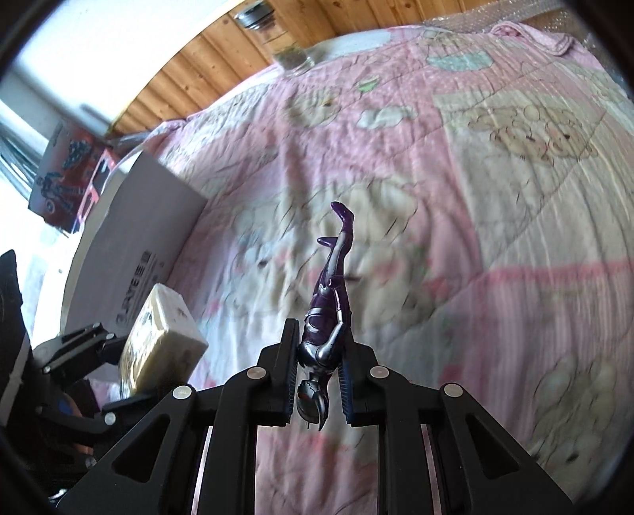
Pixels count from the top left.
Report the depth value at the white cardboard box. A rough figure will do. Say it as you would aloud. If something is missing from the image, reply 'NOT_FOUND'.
Two hundred thirty-five millimetres

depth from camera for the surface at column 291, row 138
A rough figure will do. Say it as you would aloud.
Two hundred seventy millimetres

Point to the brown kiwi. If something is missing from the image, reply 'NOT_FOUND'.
NOT_FOUND

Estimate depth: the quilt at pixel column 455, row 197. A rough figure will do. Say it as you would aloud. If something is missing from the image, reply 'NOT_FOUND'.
One hundred fifty-three millimetres

